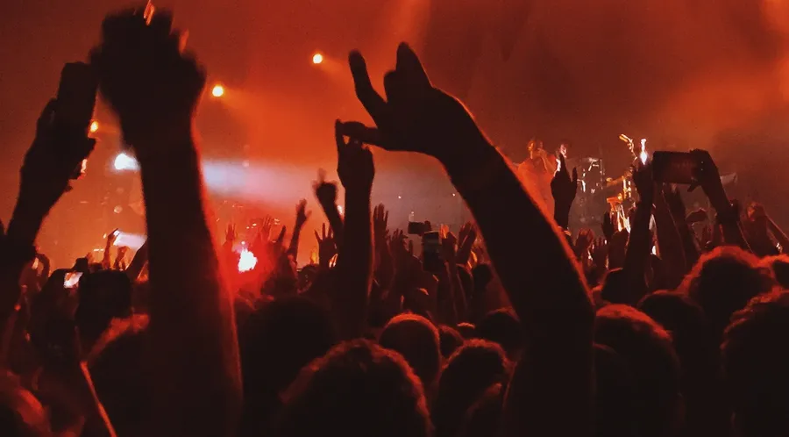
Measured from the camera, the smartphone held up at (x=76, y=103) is 875 millimetres away.
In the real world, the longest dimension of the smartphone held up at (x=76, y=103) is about 145 millimetres.
